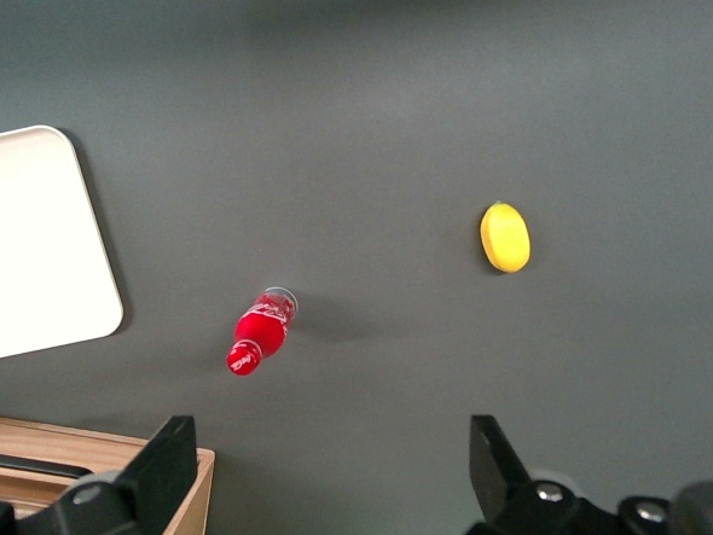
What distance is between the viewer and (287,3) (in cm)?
53.7

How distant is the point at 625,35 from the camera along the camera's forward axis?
1.801 feet

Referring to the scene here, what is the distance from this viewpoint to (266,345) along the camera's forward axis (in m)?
0.453

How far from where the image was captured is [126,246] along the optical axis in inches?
22.72

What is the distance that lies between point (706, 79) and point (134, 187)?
709mm

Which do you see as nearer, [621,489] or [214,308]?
[214,308]

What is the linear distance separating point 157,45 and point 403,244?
376 millimetres

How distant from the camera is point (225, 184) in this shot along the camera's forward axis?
22.34 inches

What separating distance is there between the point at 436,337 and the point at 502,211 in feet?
0.586

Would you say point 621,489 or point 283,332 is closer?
point 283,332

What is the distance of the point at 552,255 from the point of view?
1.929ft

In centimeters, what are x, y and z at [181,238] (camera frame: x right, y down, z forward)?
(-21.7, -3.6, 57.7)

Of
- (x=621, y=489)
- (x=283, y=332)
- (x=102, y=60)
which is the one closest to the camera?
(x=283, y=332)

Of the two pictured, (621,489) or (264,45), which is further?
(621,489)

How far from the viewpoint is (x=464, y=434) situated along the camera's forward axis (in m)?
0.625

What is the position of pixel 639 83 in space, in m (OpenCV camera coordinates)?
(0.344, -0.223, 0.558)

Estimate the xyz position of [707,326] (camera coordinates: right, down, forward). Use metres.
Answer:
(0.463, 0.078, 0.608)

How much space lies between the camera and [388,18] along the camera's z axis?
0.541m

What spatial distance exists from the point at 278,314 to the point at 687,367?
1.783 feet

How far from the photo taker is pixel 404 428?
62.2cm

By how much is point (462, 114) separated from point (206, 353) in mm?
439

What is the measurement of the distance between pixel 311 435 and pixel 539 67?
0.547 m

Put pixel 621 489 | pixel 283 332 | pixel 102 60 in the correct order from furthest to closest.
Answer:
pixel 621 489 → pixel 102 60 → pixel 283 332
